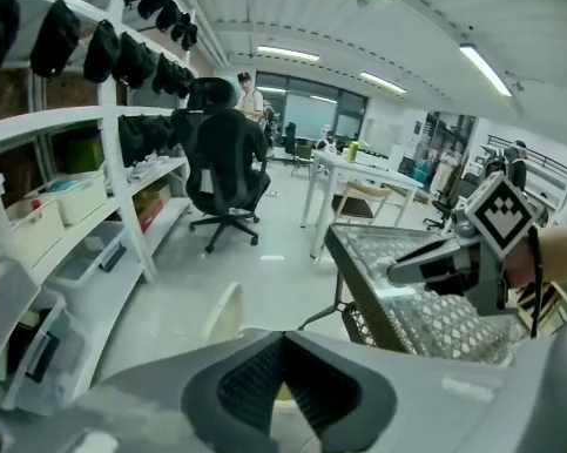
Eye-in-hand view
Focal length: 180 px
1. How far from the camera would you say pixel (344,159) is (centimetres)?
126.3 cm
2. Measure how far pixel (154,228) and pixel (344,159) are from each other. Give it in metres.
1.541 m
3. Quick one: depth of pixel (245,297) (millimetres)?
1021 mm
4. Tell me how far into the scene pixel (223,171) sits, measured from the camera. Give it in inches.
42.1 in
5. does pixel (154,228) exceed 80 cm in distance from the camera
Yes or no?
yes
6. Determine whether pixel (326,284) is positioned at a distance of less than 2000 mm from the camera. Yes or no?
yes
